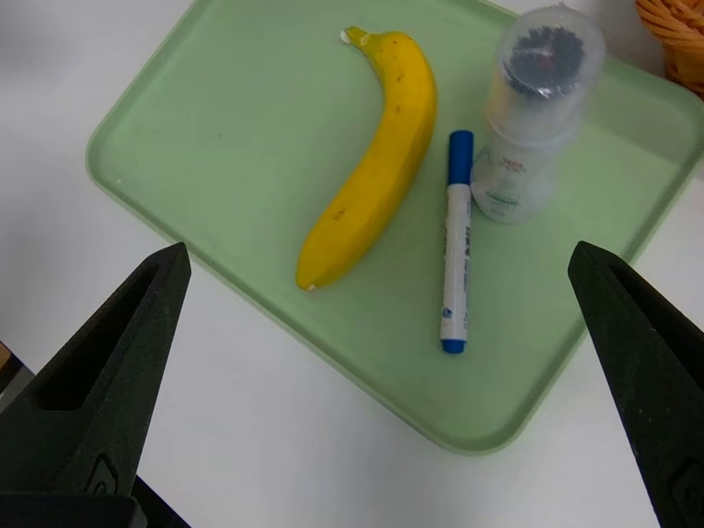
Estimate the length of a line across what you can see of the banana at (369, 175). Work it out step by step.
Actual span ≈ 16.4 cm
Endpoints: (352, 266), (396, 32)
Span in the image = sqrt((396 - 352)^2 + (266 - 32)^2) = 238 px
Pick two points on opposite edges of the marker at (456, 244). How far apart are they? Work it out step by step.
Actual span ≈ 14.4 cm
Endpoints: (453, 353), (460, 131)
Span in the image = sqrt((460 - 453)^2 + (353 - 131)^2) = 222 px
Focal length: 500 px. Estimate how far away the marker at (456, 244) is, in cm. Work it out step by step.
Depth = focal length * actual span / span in the image = 500 * 14.4 / 222 = 32.4 cm
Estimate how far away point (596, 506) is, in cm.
27.9
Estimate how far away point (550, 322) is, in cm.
30.5
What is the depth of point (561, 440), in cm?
29.1
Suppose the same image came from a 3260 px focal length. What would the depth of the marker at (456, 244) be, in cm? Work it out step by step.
Depth = focal length * actual span / span in the image = 3260 * 14.4 / 222 = 211.5 cm
